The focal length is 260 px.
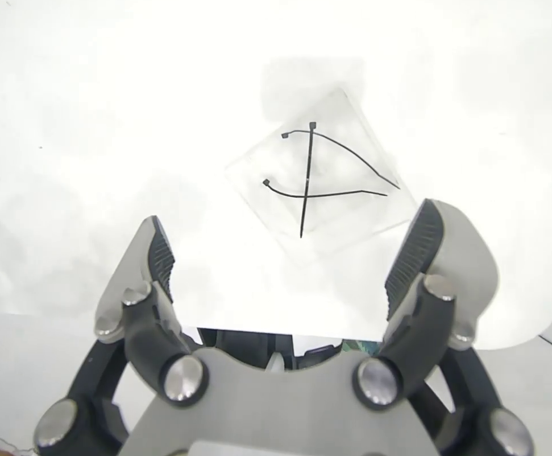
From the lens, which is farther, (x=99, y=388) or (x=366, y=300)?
(x=366, y=300)

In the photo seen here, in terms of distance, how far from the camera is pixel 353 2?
0.441ft

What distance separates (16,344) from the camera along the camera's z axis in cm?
200.8

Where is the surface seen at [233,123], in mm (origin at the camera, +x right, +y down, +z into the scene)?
(-32, -81, 188)

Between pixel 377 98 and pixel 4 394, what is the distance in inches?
149.35

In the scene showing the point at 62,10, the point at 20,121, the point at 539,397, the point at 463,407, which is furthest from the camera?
the point at 539,397

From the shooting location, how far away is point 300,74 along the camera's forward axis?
16.1 centimetres

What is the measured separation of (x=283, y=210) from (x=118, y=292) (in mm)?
148

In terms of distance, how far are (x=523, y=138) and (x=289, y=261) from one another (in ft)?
0.637

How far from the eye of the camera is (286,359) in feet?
2.710

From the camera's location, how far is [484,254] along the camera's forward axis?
0.080 metres

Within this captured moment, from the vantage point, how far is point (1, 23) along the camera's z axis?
18.6 cm

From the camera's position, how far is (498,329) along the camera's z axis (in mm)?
233

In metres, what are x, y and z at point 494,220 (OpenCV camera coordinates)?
(0.162, -0.007, 0.183)

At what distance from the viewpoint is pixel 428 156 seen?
0.170m

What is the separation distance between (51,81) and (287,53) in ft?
0.653

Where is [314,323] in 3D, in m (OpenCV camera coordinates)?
(0.041, 0.099, 0.282)

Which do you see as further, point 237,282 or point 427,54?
point 237,282

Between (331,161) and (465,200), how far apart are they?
10.2 centimetres

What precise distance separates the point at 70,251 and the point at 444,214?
0.372 metres

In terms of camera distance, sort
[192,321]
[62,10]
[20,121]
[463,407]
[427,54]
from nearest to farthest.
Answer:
[463,407] → [427,54] → [62,10] → [20,121] → [192,321]

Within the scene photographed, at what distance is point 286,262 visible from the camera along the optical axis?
0.812 feet

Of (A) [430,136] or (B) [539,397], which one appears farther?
(B) [539,397]
